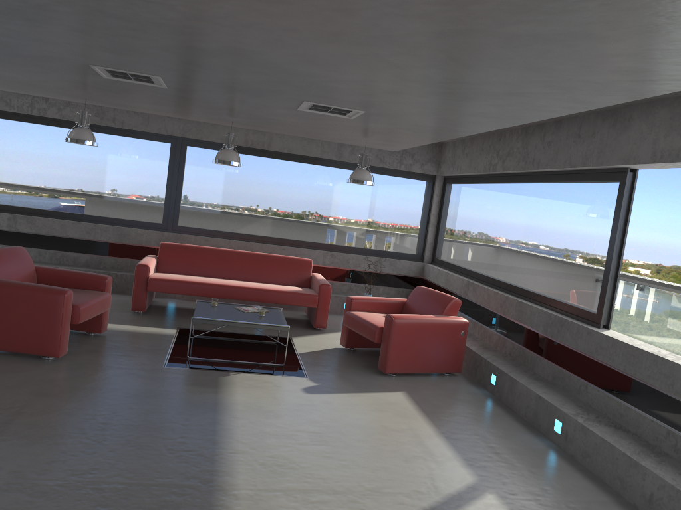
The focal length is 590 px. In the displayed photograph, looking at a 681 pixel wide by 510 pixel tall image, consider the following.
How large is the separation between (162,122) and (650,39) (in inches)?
305

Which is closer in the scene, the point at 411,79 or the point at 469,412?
the point at 411,79

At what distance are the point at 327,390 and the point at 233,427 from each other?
4.47ft

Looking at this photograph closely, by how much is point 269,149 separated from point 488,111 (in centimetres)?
537

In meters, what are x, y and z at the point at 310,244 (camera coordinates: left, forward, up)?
(0.50, 9.72, 0.17)

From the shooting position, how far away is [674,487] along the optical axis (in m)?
3.76

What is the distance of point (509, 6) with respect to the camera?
228cm

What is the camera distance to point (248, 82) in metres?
4.67

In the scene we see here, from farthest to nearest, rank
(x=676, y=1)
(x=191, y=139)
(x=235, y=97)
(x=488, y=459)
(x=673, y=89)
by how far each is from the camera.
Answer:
(x=191, y=139) → (x=235, y=97) → (x=488, y=459) → (x=673, y=89) → (x=676, y=1)

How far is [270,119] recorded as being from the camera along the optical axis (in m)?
6.83

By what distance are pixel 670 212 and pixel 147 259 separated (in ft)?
56.5

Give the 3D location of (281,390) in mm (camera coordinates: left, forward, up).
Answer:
(548, 5487, -1259)

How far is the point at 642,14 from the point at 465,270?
6.58m

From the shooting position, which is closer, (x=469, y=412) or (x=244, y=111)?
(x=469, y=412)

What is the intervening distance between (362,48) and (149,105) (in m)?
4.70

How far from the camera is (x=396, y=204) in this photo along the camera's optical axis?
9965mm

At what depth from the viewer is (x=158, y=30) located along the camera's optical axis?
133 inches

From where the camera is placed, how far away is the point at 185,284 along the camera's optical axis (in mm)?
7663

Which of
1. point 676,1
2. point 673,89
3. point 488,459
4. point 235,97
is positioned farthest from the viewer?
point 235,97

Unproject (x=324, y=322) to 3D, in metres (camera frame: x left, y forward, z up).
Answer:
(0.22, 8.14, -0.93)

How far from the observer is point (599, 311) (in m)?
5.52

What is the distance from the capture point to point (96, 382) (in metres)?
5.03

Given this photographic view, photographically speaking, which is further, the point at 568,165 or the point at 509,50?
the point at 568,165
